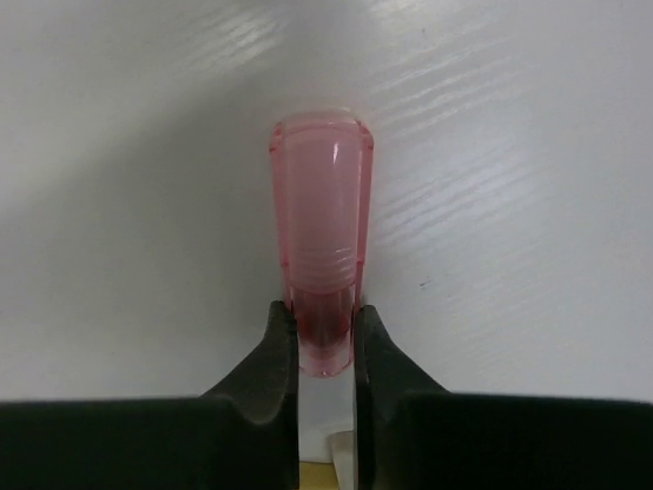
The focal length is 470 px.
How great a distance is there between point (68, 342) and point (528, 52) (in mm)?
159

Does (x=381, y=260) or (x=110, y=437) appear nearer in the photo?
(x=110, y=437)

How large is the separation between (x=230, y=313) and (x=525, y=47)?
0.112m

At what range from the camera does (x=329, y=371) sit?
14.9 centimetres

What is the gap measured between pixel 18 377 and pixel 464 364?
0.151m

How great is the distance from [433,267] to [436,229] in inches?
0.52

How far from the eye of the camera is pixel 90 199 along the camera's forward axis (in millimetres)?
127

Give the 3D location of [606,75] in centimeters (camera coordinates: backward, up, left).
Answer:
(-11.8, 4.4, -7.3)

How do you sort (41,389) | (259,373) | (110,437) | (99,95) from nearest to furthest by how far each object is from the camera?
1. (110,437)
2. (259,373)
3. (99,95)
4. (41,389)

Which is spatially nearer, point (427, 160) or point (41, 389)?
point (427, 160)

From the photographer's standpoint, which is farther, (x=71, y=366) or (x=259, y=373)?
(x=71, y=366)

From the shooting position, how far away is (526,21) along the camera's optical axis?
112mm

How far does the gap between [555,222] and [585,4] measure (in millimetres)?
59

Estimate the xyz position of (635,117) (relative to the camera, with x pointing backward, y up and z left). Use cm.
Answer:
(-12.4, 3.5, -8.5)

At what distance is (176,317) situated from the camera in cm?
14.6

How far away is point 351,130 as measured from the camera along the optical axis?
0.118 m

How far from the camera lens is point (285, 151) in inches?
4.70

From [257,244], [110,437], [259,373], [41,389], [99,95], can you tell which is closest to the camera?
[110,437]

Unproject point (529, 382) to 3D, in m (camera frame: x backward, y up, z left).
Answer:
(-0.167, -0.050, -0.074)

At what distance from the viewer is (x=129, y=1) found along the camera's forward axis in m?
0.106

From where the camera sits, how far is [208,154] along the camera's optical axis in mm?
123

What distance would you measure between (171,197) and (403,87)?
69 millimetres

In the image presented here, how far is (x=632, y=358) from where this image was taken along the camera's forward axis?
165 millimetres
